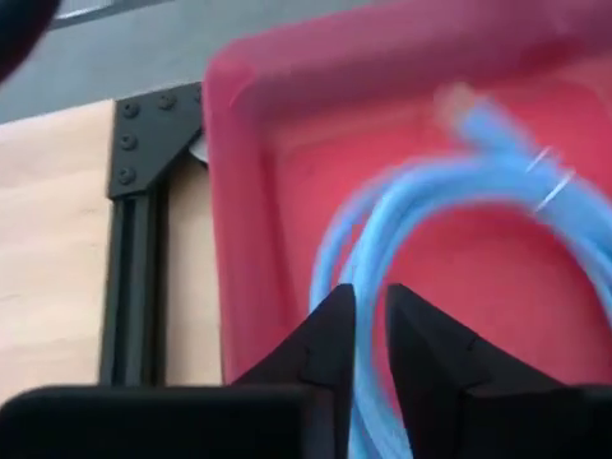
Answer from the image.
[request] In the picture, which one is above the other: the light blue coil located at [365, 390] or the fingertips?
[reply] the fingertips
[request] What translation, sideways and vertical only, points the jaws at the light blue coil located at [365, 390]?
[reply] 0.1 centimetres to the left / 3.4 centimetres down
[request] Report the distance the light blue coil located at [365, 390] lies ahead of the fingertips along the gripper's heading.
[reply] 0.7 centimetres
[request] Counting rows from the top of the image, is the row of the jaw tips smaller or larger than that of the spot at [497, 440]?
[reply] smaller
